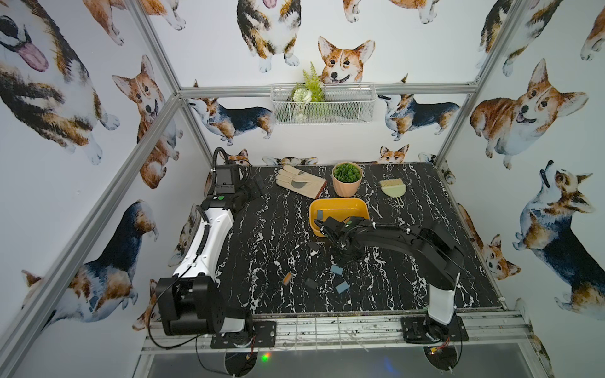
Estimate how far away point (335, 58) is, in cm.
87.3
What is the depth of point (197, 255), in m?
0.46
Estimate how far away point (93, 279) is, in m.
0.57
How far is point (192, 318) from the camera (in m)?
0.43
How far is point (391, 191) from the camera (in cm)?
113.4
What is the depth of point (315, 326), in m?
0.77
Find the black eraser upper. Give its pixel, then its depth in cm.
(312, 244), 96.0 cm
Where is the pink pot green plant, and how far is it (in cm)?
(347, 176), 104.3 cm
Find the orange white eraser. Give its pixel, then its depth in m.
(287, 278), 0.865 m
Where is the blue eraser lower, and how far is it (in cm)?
(343, 286), 84.9 cm
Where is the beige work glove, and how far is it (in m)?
(290, 177), 1.174 m
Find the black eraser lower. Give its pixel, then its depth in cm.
(309, 282), 85.6 cm
